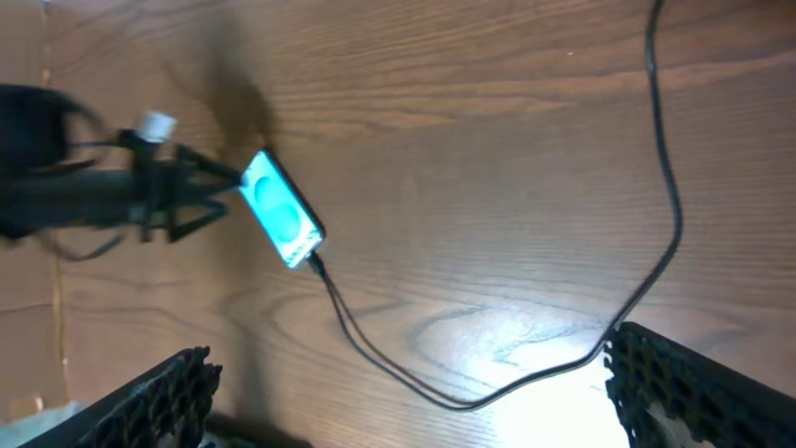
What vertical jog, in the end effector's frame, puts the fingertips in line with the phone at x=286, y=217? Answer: 12.9 centimeters down
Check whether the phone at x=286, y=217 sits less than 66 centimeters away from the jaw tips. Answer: yes
